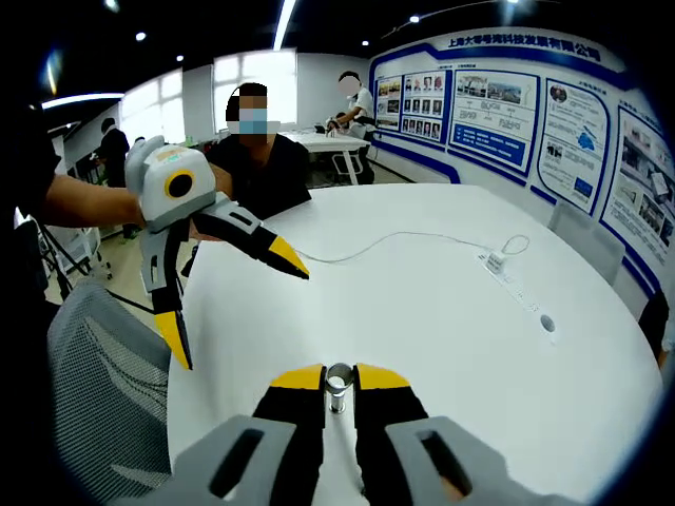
Input: Is the power strip @ (519, 284) more distant from the camera than 0.21m?
Output: yes
Input: Is point (326, 363) more distant from the camera than 0.3m?
Output: no
Input: Is point (167, 171) more distant from the camera than 0.05m?
Output: yes
Input: Is point (340, 190) more distant from the camera than 0.3m?
Output: yes
